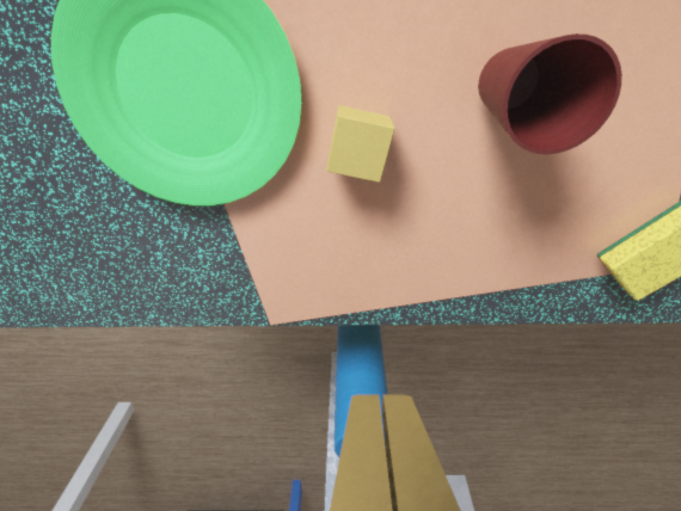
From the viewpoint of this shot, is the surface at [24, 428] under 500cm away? yes
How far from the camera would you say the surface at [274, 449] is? about 209.2cm
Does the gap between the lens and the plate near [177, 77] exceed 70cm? no
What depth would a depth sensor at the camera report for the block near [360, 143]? about 31.2cm
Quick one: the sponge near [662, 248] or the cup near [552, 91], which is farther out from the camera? the sponge
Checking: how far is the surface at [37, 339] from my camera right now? about 169.3cm
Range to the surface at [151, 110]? about 34.2cm
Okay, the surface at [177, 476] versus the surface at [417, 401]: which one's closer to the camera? the surface at [417, 401]
